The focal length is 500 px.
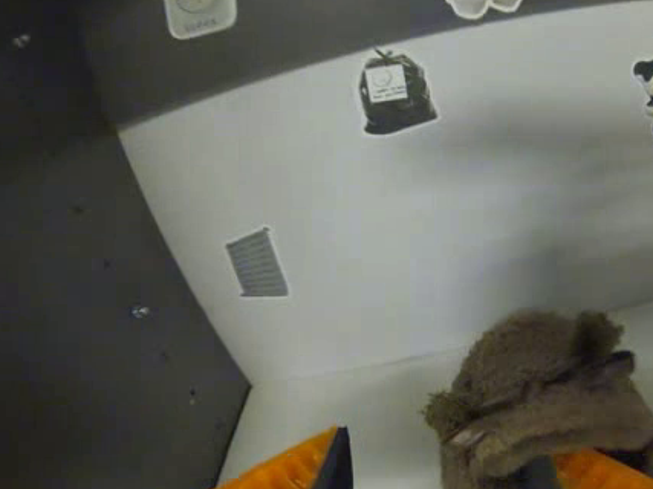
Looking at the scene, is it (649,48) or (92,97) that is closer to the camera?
(649,48)

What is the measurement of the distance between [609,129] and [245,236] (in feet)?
0.675

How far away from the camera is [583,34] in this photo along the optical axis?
19.1 cm

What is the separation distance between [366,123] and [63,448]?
0.214 m

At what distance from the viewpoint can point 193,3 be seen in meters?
0.212

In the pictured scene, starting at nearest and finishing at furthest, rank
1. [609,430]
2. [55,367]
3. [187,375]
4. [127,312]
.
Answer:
1. [609,430]
2. [55,367]
3. [127,312]
4. [187,375]

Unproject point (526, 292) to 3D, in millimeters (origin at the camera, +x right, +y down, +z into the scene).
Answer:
(115, 33, 264)

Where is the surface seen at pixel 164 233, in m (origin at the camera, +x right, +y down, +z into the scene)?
(-0.096, -0.007, 0.278)

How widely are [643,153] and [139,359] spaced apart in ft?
0.941

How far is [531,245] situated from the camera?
24.9 centimetres

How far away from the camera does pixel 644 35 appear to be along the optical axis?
0.184m

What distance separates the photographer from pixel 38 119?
18.9cm

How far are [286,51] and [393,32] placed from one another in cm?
5.2

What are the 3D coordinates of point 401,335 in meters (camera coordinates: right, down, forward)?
(0.044, 0.063, 0.290)

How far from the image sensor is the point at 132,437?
19.9 cm

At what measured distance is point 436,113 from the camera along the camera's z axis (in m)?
0.224

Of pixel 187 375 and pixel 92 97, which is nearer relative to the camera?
pixel 92 97

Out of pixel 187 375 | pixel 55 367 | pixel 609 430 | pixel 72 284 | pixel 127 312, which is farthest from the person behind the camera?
pixel 187 375

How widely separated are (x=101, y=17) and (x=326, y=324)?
0.787 ft

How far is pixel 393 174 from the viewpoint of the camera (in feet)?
0.793

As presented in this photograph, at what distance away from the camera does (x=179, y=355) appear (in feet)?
0.859

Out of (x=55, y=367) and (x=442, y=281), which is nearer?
(x=55, y=367)

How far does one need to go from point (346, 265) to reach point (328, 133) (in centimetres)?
8.3
